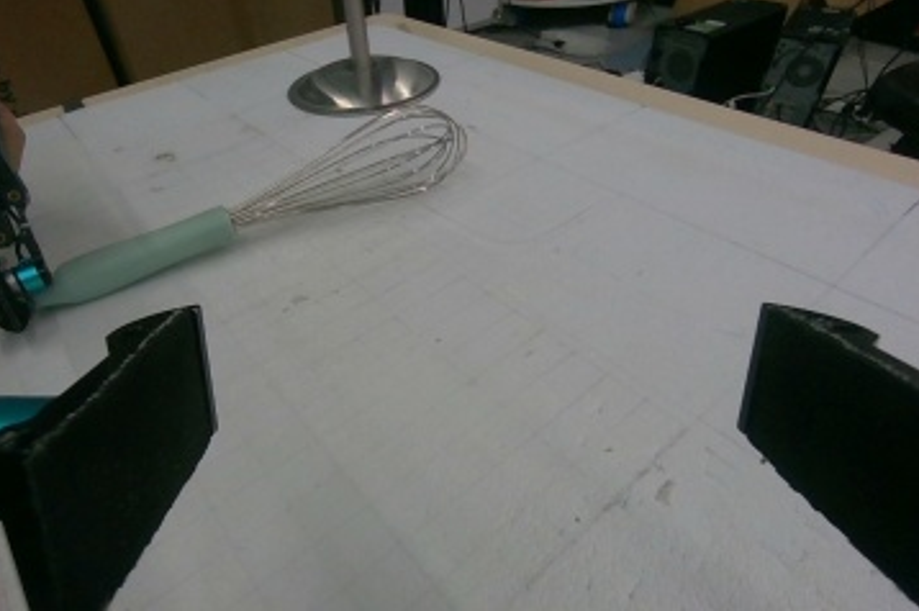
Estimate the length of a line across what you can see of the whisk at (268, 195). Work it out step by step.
Actual span ≈ 28.5 cm
Edges: (64, 262), (462, 133)
Apparent span = sqrt((462 - 64)^2 + (262 - 133)^2) = 418 px
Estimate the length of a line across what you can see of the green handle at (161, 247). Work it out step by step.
Actual span ≈ 11.2 cm
Edges: (37, 297), (230, 220)
Apparent span = sqrt((230 - 37)^2 + (297 - 220)^2) = 208 px
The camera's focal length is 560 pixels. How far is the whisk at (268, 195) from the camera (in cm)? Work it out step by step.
Distance from the camera = focal length * actual span / apparent span = 560 * 28.5 / 418 = 38.2 cm
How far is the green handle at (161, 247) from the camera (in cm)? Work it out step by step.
Distance from the camera = focal length * actual span / apparent span = 560 * 11.2 / 208 = 30.2 cm
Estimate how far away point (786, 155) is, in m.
0.384
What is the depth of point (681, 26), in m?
1.456
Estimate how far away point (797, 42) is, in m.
1.378
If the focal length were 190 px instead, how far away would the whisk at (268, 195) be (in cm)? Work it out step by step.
Distance from the camera = focal length * actual span / apparent span = 190 * 28.5 / 418 = 13.0 cm
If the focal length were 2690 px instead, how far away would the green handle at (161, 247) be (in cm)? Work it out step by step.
Distance from the camera = focal length * actual span / apparent span = 2690 * 11.2 / 208 = 144.8 cm
